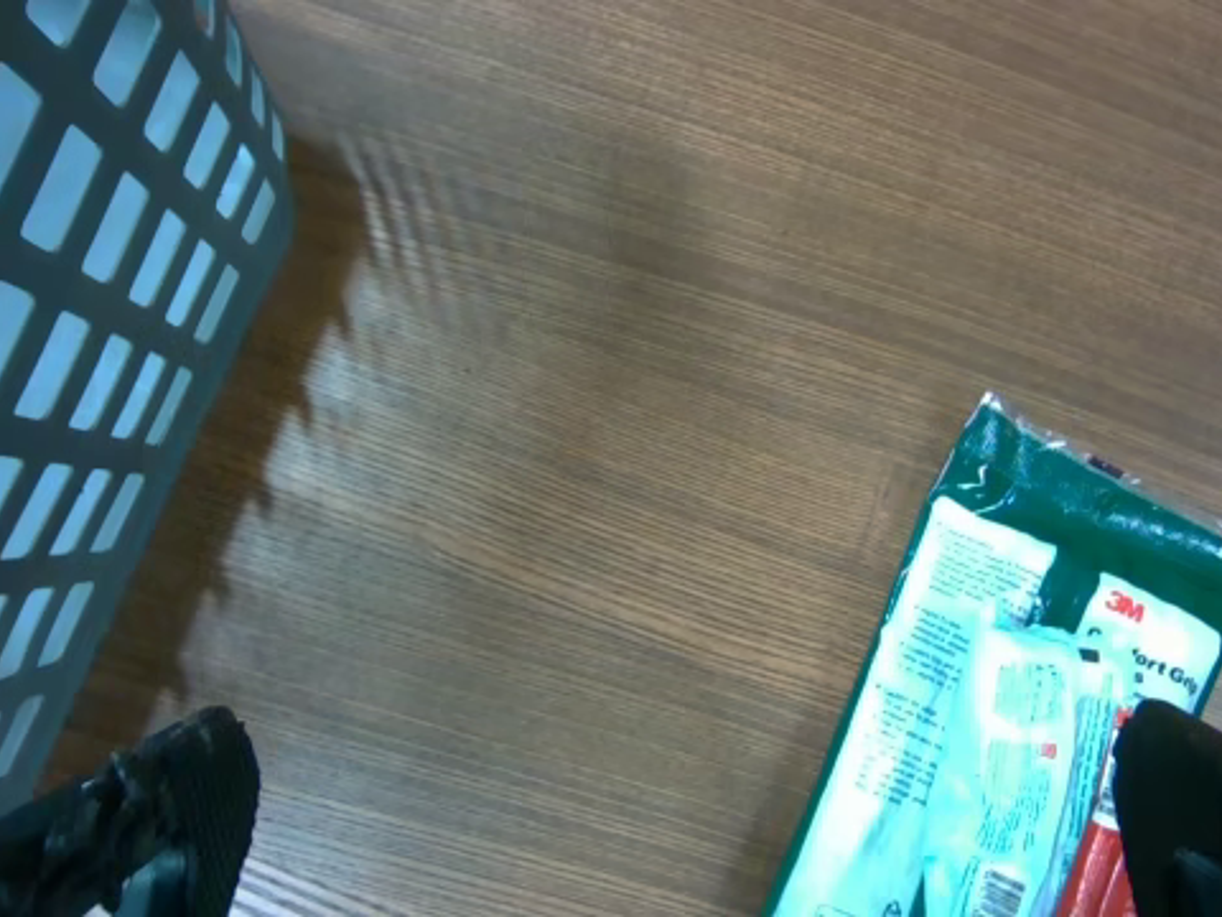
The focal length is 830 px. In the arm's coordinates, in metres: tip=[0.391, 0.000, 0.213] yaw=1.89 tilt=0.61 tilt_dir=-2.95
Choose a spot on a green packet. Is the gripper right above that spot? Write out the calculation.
Green packet: at (1050, 548)
Where the gripper would land: (629, 633)
Offset right in the image ≈ 0.164 m
Offset up in the image ≈ 0.034 m
Image right, in the arm's axes = (cos(yaw), sin(yaw)) = (cos(1.89), sin(1.89)) = (-0.314, 0.949)
Image up, in the arm's axes = (-sin(yaw), cos(yaw)) = (-0.949, -0.314)
Move = offset right × image right + offset up × image up = 0.164 × (-0.314, 0.949) + 0.034 × (-0.949, -0.314) = (-0.084, 0.145) m
Goal = tip + move = (0.391, 0.000) + (-0.084, 0.145) = (0.307, 0.145) m
Distance to move = √((-0.084)² + 0.145²) = 0.168 m
Lined up (within 0.02 m)? 0.168 ≥ 0.02, so no
